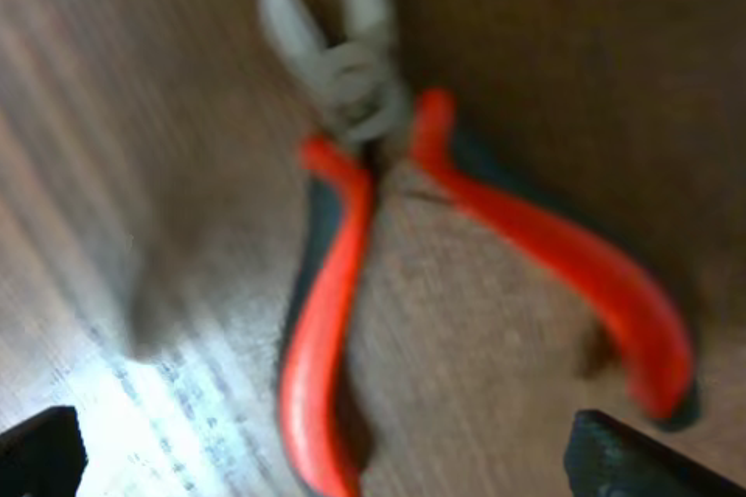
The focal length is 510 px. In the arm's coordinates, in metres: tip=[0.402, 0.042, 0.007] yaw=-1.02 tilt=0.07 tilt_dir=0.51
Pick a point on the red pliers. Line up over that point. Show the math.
Red pliers: pixel (327, 283)
Where the gripper would land: (318, 407)
Error right in the image: about 0.001 m
Error up in the image: about 0.027 m
Image right, in the arm's axes = (cos(yaw), sin(yaw)) = (cos(-1.02), sin(-1.02)) = (0.523, -0.852)
Image up, in the arm's axes = (-sin(yaw), cos(yaw)) = (0.852, 0.523)
Move = error right * image right + error up * image up = 0.001 * (0.523, -0.852) + 0.027 * (0.852, 0.523) = (0.024, 0.013) m
New position = tip + move = (0.402, 0.042) + (0.024, 0.013) = (0.426, 0.055) m
Length of the move = sqrt(0.024^2 + 0.013^2) = 0.027 m
Lined up to begin with (within 0.02 m)? 0.027 >= 0.02, so no
